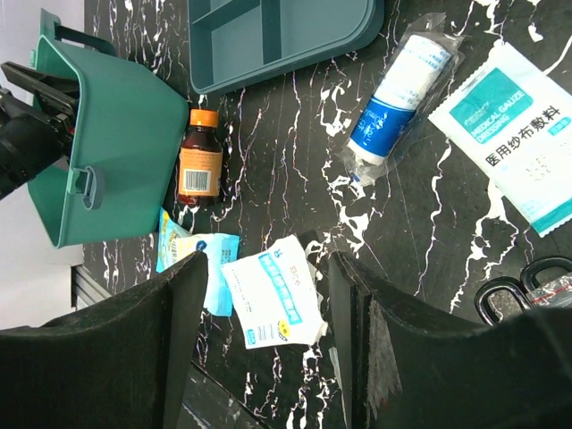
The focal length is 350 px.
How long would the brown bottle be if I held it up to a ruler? 9.8 cm
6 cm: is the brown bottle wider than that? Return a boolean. False
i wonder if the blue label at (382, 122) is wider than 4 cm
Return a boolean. False
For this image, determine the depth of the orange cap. 35.9 cm
